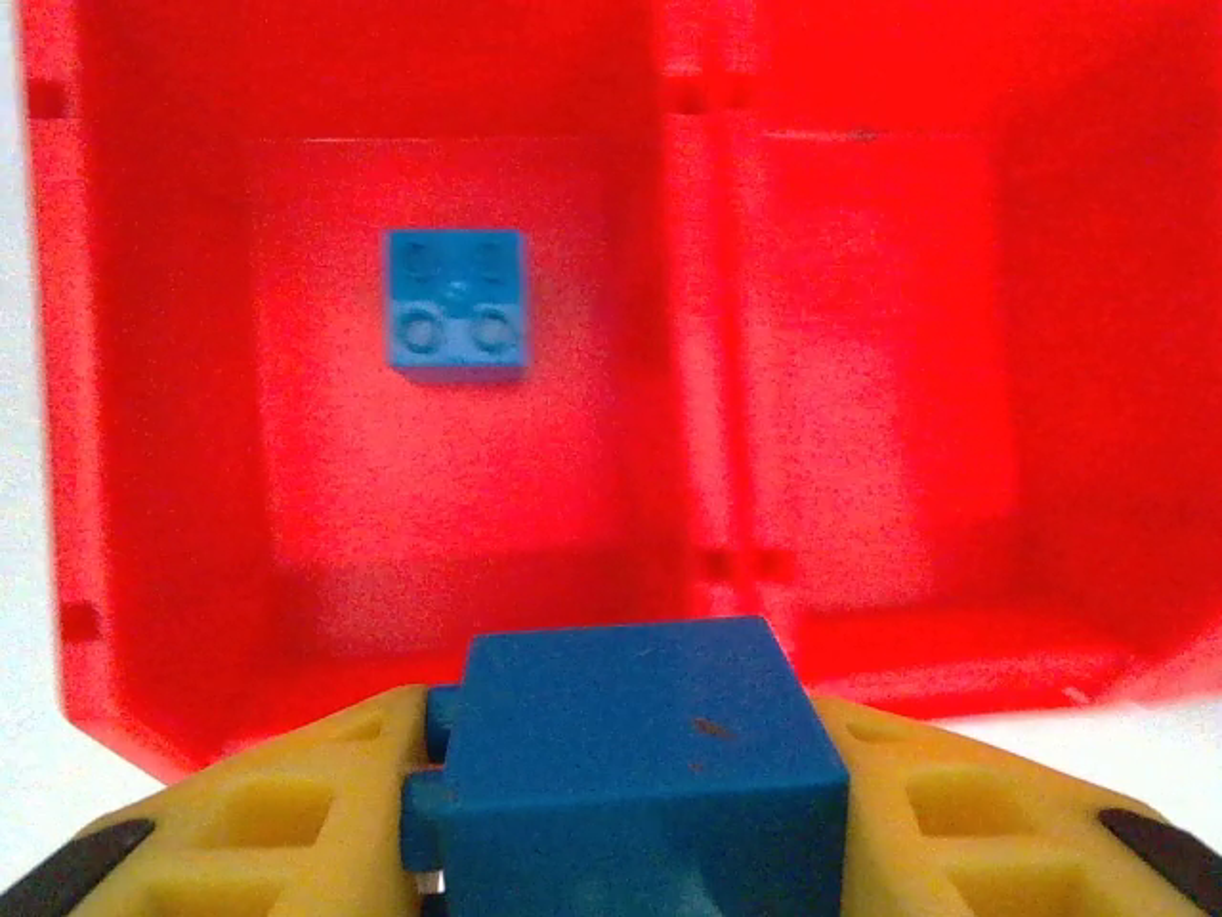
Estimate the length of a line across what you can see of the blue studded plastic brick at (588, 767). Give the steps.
True size ≈ 3.7 cm
Edges: (443, 767), (844, 767)
Size in pixels = 844 − 443 = 401 px
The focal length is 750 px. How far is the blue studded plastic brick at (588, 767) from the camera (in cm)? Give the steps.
Distance from the camera = focal length × true size ÷ size in pixels = 750 × 3.7 ÷ 401 = 6.9 cm
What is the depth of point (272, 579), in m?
0.200
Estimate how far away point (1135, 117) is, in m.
0.178
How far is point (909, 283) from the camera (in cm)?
22.4
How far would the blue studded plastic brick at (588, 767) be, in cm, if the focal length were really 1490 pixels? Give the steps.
Distance from the camera = focal length × true size ÷ size in pixels = 1490 × 3.7 ÷ 401 = 13.7 cm
